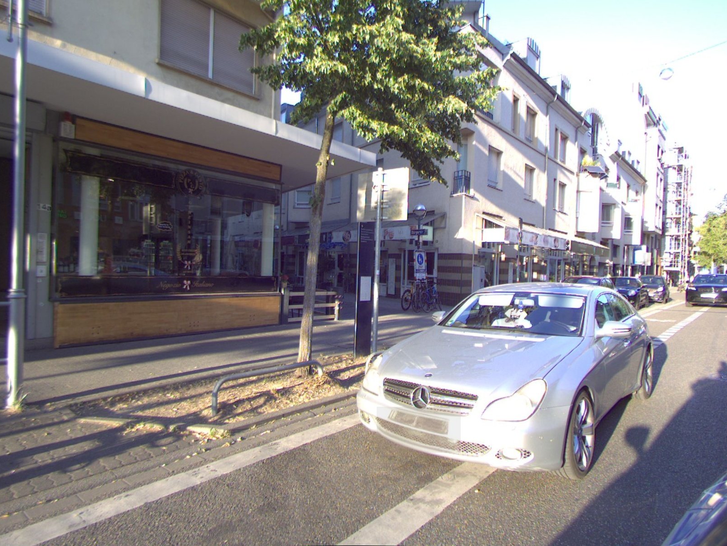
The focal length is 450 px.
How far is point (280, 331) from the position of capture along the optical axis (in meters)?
9.72

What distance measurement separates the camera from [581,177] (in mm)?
28363

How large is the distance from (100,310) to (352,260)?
16783mm

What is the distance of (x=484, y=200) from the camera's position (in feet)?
60.4

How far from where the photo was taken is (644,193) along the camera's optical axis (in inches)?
1755

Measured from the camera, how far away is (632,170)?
3973 cm

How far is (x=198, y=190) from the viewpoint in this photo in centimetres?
883

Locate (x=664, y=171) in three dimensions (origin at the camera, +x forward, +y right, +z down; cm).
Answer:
(4699, 3103, -1003)

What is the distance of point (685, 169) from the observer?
192 ft

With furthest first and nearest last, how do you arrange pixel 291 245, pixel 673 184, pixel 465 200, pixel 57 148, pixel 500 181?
pixel 673 184
pixel 291 245
pixel 500 181
pixel 465 200
pixel 57 148

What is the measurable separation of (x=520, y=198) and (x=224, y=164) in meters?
15.7

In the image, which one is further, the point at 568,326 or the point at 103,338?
the point at 103,338

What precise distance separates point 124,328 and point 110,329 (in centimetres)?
23

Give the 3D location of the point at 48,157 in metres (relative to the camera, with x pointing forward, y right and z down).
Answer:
(8.58, -6.08, -2.14)

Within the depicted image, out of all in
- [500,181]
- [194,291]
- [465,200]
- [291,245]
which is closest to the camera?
[194,291]

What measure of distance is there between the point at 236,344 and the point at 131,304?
1967 millimetres

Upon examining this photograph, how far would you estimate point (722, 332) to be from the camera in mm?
11447

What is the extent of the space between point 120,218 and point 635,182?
137 feet

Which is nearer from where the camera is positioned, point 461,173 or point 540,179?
point 461,173

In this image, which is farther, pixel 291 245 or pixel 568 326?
pixel 291 245

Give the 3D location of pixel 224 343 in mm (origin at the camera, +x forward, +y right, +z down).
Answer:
(8047, -2500, 1213)

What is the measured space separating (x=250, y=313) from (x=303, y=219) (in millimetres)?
18776

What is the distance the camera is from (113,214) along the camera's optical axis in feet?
55.2
